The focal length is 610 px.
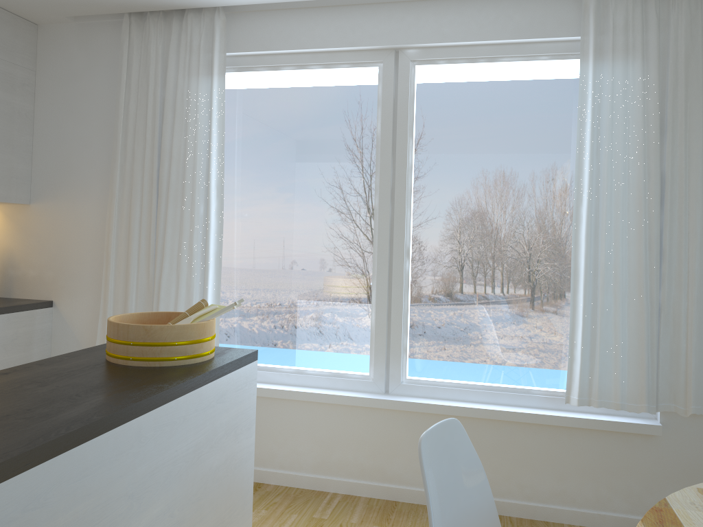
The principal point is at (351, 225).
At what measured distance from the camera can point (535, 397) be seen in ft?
10.4

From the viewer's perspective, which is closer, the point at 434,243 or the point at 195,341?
the point at 195,341

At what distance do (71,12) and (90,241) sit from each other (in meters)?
1.38

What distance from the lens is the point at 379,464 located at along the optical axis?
3.28 m

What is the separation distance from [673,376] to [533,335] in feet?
2.19

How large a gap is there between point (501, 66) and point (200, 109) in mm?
1710

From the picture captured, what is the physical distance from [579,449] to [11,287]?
3496mm

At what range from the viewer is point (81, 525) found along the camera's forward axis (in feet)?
4.54

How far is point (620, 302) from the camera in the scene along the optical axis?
115 inches

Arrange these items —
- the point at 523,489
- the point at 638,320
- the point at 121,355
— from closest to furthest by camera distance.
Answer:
1. the point at 121,355
2. the point at 638,320
3. the point at 523,489

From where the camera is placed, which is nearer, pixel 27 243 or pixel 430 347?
pixel 430 347

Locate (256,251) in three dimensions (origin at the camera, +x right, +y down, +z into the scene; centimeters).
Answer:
(-56, 16, 359)

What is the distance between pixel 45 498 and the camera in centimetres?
127

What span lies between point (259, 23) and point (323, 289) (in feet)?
5.20

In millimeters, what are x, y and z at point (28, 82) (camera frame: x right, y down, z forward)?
(-2034, -898, 3827)

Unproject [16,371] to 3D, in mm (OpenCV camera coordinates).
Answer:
(-1041, 456, 1890)

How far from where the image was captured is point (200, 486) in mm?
1940

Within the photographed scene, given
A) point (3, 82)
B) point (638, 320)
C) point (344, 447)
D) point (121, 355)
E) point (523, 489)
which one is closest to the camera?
point (121, 355)

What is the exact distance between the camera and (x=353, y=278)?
344cm

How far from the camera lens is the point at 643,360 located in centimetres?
286

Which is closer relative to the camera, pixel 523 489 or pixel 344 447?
pixel 523 489

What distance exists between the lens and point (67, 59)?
3830mm

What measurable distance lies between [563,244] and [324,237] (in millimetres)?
1303
